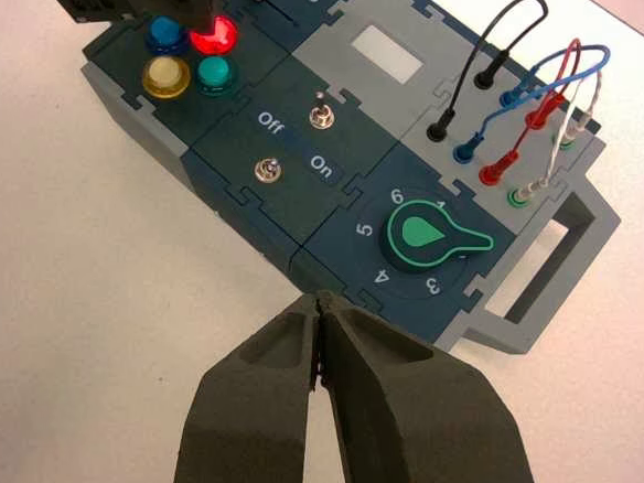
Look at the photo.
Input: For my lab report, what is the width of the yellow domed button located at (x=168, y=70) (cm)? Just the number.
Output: 3.1
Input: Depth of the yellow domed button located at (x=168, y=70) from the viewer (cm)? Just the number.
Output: 31.9
